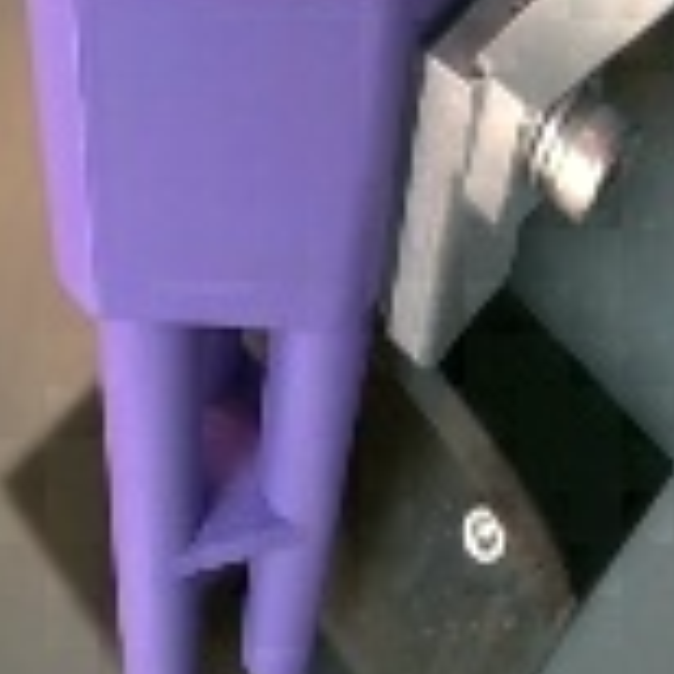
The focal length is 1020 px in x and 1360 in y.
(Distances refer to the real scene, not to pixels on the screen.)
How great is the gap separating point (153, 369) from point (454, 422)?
52mm

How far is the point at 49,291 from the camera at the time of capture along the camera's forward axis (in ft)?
0.958

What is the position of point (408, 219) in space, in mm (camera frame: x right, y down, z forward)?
(9, -12, 136)

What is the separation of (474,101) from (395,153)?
1.6 cm

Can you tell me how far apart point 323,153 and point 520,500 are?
6.0 cm

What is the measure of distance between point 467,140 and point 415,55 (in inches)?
0.41

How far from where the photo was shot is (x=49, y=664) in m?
0.305

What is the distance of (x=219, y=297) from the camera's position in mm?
141

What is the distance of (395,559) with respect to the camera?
9.48 inches

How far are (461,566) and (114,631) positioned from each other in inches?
3.29

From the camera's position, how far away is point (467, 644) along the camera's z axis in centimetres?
23.4

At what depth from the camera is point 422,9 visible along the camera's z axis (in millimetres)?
121

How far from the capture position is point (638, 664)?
22.4 cm

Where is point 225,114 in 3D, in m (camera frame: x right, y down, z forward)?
(-0.014, -0.020, 0.124)

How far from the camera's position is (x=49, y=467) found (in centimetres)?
25.9

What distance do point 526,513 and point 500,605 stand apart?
0.236 ft

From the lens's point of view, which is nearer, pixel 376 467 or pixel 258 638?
pixel 258 638

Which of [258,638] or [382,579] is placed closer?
[258,638]

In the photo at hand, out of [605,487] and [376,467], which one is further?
[376,467]

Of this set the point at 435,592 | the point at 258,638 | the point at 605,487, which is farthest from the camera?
the point at 435,592

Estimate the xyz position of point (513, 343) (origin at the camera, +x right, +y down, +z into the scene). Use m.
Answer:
(0.035, 0.001, 0.209)

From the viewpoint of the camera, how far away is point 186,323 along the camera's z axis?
5.64 inches

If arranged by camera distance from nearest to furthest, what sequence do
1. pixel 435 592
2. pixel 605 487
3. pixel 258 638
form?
pixel 605 487 → pixel 258 638 → pixel 435 592
